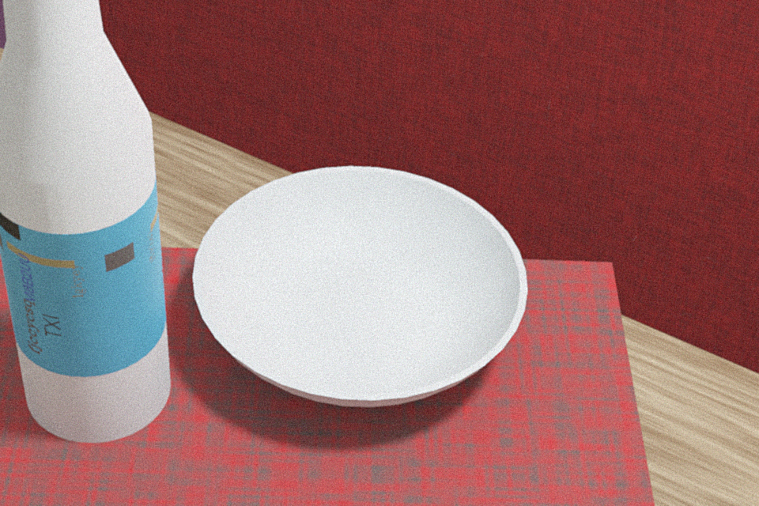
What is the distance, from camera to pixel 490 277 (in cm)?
63.9

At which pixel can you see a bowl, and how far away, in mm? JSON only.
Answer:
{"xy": [360, 285], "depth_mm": 653}

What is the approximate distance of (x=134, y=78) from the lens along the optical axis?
1292 millimetres

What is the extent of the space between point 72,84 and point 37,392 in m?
0.151

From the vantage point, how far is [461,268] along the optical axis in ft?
2.135

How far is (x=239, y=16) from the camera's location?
117.6 cm

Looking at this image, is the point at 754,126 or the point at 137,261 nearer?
the point at 137,261

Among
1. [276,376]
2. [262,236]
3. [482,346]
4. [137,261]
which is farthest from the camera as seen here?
[262,236]

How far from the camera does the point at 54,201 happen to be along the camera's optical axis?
495 mm

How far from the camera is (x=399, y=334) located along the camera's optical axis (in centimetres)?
63.2

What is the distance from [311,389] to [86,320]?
0.304 feet

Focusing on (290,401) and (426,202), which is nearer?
(290,401)

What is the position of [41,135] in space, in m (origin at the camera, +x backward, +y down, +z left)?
(-0.483, -0.039, 0.114)

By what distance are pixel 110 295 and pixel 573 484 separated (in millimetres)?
201

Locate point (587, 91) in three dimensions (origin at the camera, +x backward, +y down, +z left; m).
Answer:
(-1.036, -0.117, -0.150)

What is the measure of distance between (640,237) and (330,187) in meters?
0.479

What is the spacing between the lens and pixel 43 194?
0.493 m

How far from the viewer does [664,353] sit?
63.8cm
